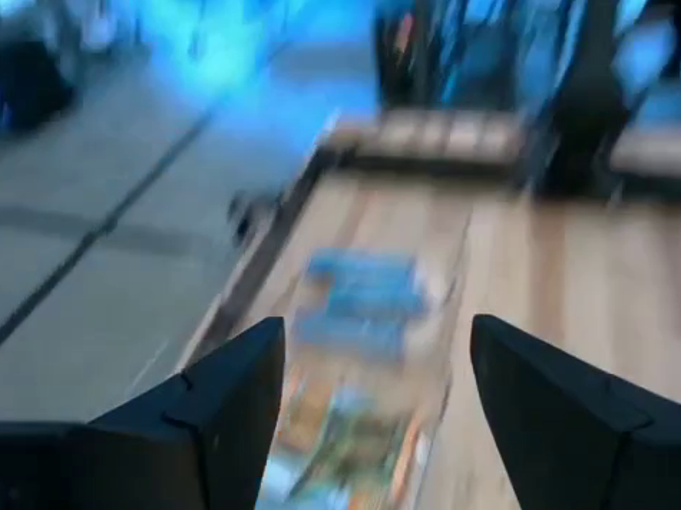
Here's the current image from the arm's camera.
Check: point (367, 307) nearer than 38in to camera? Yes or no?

yes

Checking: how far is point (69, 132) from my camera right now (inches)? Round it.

Point (69, 132) sits about 119in away.

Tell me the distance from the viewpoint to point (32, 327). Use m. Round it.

About 1.79m from the camera.

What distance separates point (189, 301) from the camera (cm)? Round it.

It's 180cm away.

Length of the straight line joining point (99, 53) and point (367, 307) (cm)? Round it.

It comes to 431cm.

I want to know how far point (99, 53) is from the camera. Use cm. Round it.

I'd say 389cm.

